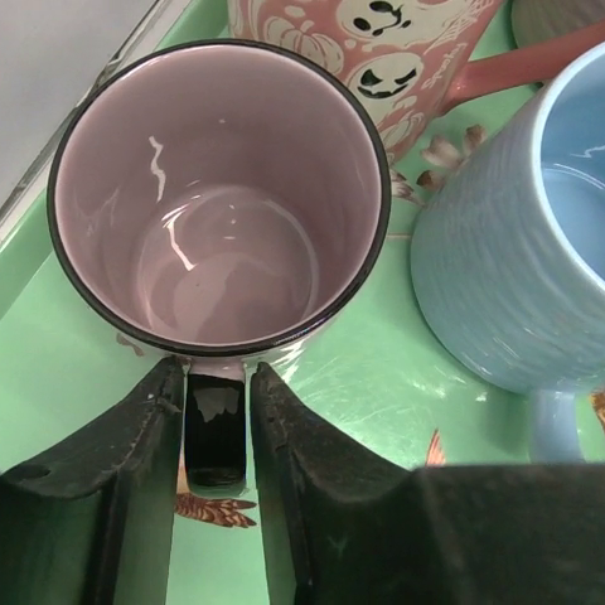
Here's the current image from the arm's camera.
Operator: So that the arms' paths don't cross, which object should the left-hand arm in the image handle, the handle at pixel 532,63 or the pink mug at pixel 395,44?
Robot: The pink mug.
Operator: Would a gripper entering from the left border of the photo reach the green floral tray at pixel 23,366 sooner than one entering from the right border?
Robot: Yes.
Operator: From the camera's view, which side of the handle should you push, left or right, to slide it away from the glossy lilac mug at pixel 219,182?
Robot: Left.
Operator: If you average the pixel positions of the pink mug at pixel 395,44 and the glossy lilac mug at pixel 219,182, is the result to the right or left of the pink mug at pixel 395,44?
Robot: Left.
